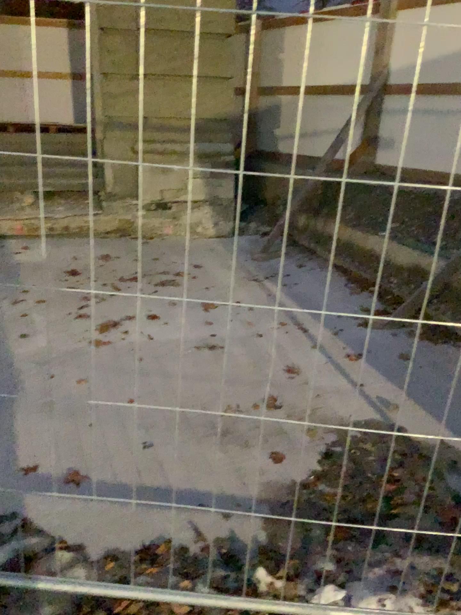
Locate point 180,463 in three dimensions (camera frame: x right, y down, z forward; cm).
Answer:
(-23, 75, 235)

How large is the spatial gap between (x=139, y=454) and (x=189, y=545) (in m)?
0.57

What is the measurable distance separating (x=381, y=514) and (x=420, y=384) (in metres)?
1.29

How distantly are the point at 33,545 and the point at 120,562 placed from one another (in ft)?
1.09

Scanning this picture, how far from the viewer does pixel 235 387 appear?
3.02 metres

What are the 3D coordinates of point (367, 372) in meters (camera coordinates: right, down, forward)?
(0.89, 0.46, 3.26)

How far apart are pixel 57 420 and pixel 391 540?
5.45 feet

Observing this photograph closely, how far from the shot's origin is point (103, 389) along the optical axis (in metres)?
2.84

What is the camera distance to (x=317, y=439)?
2.60 meters

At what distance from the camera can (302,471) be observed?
2352 mm

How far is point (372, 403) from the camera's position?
2.91m

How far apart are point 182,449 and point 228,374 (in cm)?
76

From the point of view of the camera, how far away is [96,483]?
2.18 metres

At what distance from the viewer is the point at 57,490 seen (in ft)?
6.97

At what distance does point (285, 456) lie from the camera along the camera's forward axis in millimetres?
2443

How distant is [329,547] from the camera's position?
1900mm

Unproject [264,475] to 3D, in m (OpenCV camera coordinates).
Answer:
(0.16, 0.80, 2.31)
